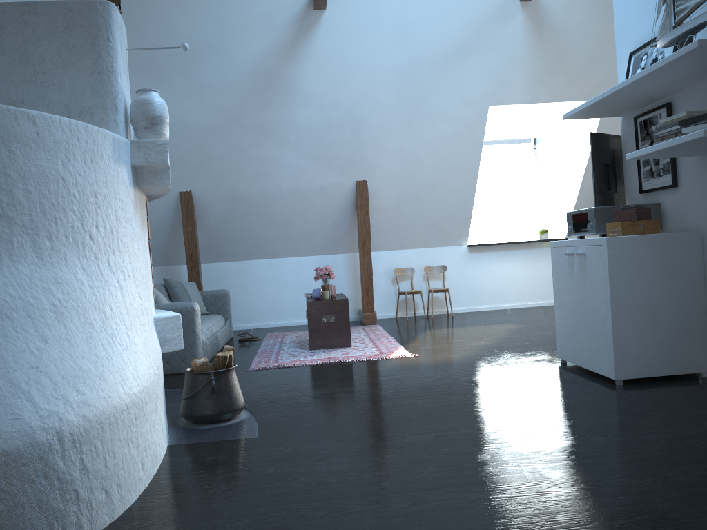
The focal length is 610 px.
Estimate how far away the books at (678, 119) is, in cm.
355.4
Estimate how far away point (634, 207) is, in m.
3.96
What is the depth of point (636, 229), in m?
3.91
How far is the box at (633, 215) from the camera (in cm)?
395.6
